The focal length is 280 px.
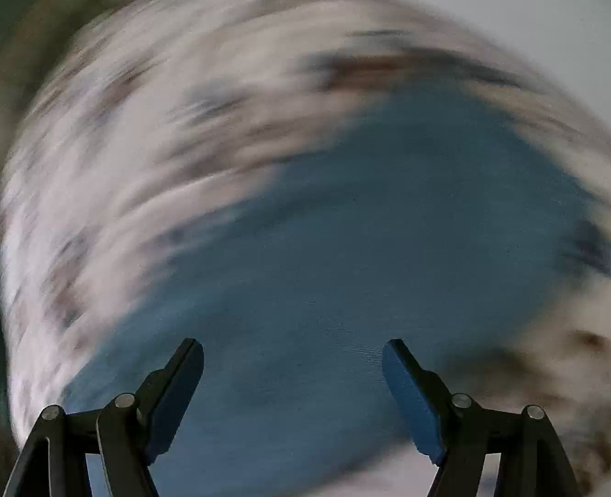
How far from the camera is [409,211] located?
0.530ft

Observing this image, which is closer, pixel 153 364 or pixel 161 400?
pixel 161 400

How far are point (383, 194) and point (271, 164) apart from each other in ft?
0.27

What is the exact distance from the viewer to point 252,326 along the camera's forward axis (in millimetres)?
181

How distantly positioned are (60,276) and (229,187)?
0.33m

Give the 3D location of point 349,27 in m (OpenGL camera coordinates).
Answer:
(0.042, 0.205, -0.201)

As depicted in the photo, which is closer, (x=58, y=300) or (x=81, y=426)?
(x=81, y=426)

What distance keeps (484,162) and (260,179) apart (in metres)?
0.15

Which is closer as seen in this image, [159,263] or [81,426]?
[81,426]

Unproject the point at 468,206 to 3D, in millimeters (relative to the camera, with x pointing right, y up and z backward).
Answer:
(98, 27, -150)

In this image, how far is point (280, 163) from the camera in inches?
7.76

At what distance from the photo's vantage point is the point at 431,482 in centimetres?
11.9

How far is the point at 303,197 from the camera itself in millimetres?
186

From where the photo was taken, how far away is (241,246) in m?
0.20

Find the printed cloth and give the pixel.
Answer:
(156, 139)

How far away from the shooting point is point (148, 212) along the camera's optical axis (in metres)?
0.23

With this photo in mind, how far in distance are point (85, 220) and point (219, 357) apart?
0.894 feet

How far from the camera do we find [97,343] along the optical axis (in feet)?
0.79
